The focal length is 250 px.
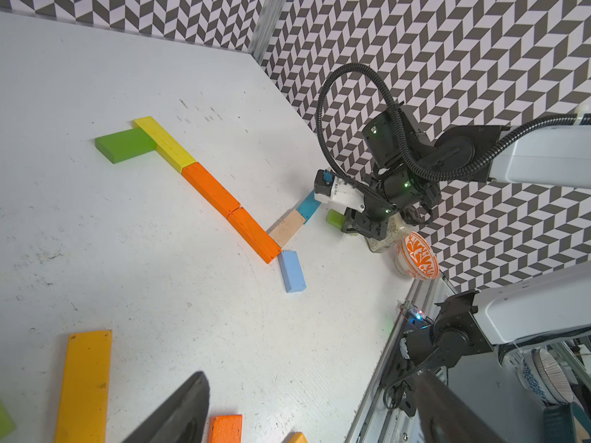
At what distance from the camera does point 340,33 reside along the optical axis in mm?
623

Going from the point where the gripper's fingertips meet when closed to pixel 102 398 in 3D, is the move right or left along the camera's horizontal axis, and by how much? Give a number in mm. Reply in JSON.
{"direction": "left", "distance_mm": 161}

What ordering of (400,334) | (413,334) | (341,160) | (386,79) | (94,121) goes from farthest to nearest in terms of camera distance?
(341,160) → (386,79) → (400,334) → (413,334) → (94,121)

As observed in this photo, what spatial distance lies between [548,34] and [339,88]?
394 millimetres

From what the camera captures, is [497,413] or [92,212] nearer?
[92,212]

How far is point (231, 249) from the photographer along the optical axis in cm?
35.5

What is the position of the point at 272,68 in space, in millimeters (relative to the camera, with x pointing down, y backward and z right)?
(-415, -747, -63)

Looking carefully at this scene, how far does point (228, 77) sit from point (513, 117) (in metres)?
0.61

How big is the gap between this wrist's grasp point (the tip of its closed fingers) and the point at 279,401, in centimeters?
23.7

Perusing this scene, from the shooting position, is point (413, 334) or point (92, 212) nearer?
point (92, 212)

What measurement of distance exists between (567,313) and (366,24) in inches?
24.61

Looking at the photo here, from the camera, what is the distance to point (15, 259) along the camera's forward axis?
22.7 centimetres

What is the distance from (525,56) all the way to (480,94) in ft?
0.26

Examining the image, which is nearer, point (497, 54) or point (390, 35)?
point (497, 54)

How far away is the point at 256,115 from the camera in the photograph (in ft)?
1.89

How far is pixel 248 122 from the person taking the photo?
21.21 inches

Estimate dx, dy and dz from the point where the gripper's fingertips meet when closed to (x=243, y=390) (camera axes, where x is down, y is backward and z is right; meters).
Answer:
(0.121, -0.175, -0.059)

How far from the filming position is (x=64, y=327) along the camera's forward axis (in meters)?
0.22

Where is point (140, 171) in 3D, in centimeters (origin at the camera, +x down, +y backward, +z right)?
(-6.1, -34.1, -20.7)

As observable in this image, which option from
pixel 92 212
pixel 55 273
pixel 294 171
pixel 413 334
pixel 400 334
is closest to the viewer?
pixel 55 273

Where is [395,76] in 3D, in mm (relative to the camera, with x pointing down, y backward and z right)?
(-312, -587, 232)

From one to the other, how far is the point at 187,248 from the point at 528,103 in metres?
0.65

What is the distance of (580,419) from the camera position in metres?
0.50

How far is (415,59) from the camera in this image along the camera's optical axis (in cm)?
55.4

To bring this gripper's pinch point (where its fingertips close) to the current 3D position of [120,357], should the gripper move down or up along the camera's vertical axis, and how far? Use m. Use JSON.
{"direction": "down", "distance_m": 0.065}

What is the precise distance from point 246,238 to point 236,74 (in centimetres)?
44.3

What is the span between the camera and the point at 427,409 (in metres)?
0.08
